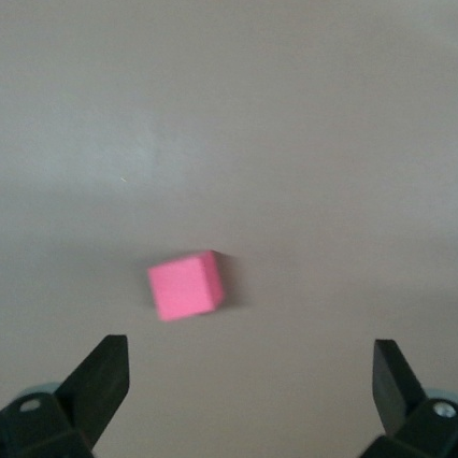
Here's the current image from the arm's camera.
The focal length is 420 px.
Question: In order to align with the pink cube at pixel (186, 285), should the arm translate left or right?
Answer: left

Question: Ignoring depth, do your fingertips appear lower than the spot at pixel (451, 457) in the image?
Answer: no

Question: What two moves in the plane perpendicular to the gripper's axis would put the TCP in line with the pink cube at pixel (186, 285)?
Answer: left: 8.8 centimetres, then down: 4.9 centimetres

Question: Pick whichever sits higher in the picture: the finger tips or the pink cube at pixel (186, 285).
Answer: the pink cube at pixel (186, 285)

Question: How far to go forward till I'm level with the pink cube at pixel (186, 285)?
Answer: roughly 28.0 centimetres

